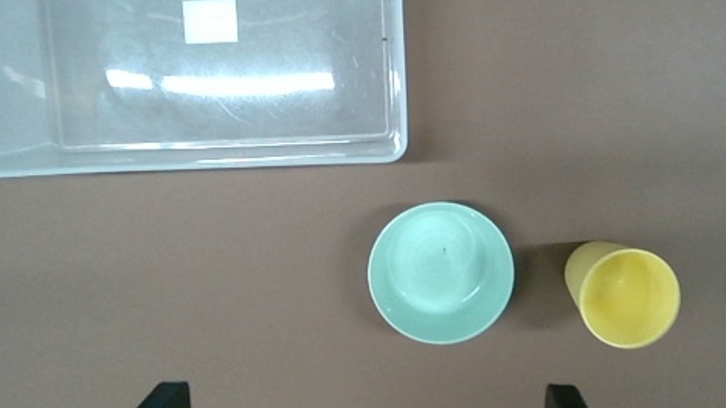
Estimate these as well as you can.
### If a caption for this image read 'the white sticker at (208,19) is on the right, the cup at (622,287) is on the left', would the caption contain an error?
yes

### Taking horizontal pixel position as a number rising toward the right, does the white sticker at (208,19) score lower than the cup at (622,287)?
yes

